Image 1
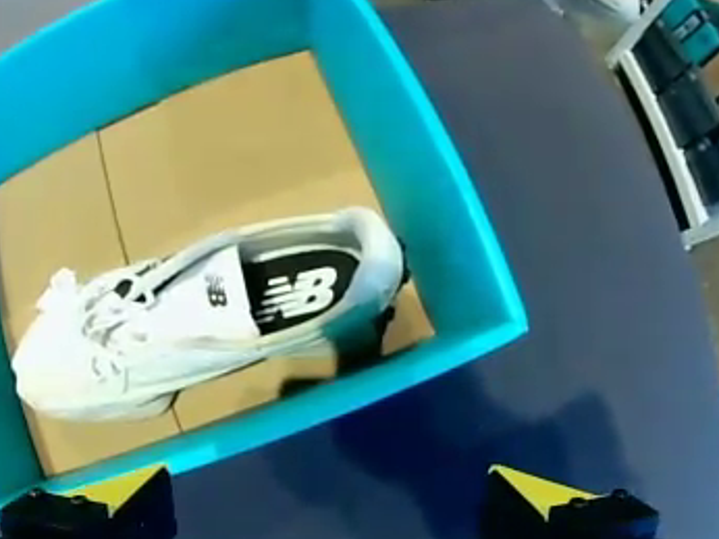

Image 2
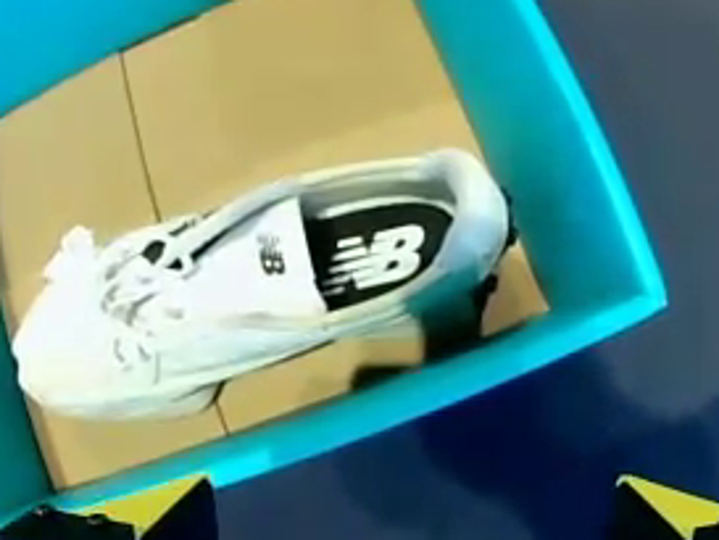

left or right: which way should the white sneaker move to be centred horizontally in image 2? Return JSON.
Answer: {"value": "right"}
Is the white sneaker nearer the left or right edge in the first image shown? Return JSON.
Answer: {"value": "left"}
